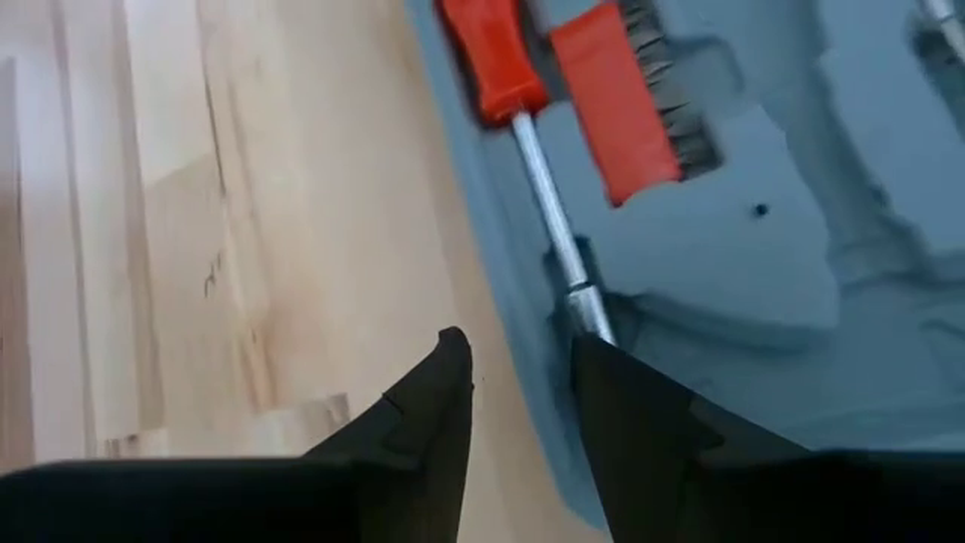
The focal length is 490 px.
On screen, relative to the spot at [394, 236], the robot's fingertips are lower.
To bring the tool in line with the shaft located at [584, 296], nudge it right.
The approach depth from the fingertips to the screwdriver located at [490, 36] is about 0.04 metres.
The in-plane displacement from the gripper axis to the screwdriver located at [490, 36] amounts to 0.01 metres to the left and 0.07 metres up.
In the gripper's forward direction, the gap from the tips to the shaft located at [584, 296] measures 0.01 metres.
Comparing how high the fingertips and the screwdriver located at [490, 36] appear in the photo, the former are lower.
